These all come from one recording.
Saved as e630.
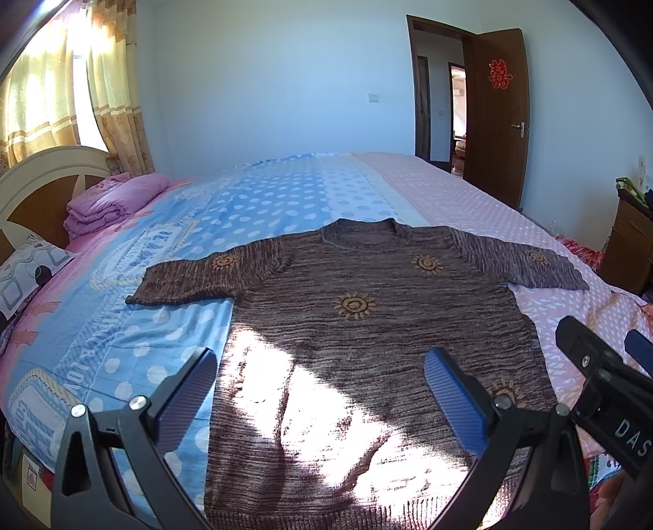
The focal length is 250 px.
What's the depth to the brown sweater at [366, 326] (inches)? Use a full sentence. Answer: From where the picture was taken, the brown sweater at [366, 326] is about 11.6 inches away.
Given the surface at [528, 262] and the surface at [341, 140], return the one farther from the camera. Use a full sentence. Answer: Seen from the camera, of the surface at [528, 262] and the surface at [341, 140] the further one is the surface at [341, 140].
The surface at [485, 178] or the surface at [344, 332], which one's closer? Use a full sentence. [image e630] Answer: Of the surface at [344, 332] and the surface at [485, 178], the lower depth value goes to the surface at [344, 332].
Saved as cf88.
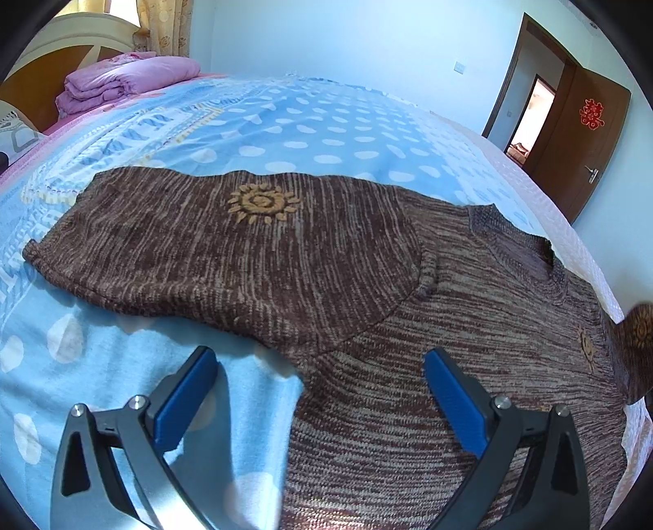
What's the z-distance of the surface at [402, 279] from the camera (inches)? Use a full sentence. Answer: The camera is separated from the surface at [402, 279] by 5.8 inches.
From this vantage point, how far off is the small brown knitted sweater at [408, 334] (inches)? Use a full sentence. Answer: The camera depth at the small brown knitted sweater at [408, 334] is 4.9 inches.
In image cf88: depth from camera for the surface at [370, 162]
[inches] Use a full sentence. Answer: The surface at [370, 162] appears at a camera distance of 10.6 inches.
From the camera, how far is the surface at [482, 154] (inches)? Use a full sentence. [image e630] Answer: The distance from the camera to the surface at [482, 154] is 82.6 inches.
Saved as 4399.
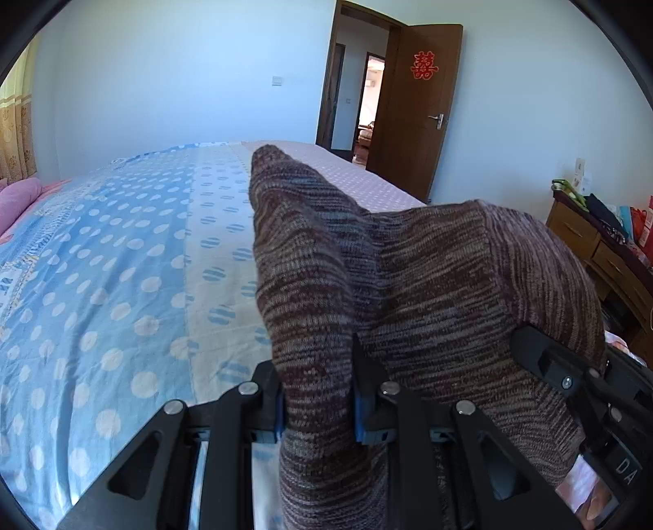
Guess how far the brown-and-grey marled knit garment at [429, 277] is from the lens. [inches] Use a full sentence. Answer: The depth of the brown-and-grey marled knit garment at [429, 277] is 5.0 inches.
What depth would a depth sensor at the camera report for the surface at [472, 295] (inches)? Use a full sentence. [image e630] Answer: The surface at [472, 295] has a depth from the camera of 12.5 inches.
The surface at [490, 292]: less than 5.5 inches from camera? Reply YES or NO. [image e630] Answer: NO
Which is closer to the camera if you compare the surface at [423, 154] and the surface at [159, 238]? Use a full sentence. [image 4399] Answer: Of the surface at [423, 154] and the surface at [159, 238], the lower depth value goes to the surface at [159, 238].
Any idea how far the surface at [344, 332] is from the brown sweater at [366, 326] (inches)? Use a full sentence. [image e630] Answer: The direct distance between the surface at [344, 332] and the brown sweater at [366, 326] works out to 1.1 inches.
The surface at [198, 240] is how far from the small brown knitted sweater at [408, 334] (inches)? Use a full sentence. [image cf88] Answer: Between the small brown knitted sweater at [408, 334] and the surface at [198, 240], the distance is 5.4 inches.
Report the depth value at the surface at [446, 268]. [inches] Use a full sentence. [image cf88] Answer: The estimated depth of the surface at [446, 268] from the camera is 6.4 inches.
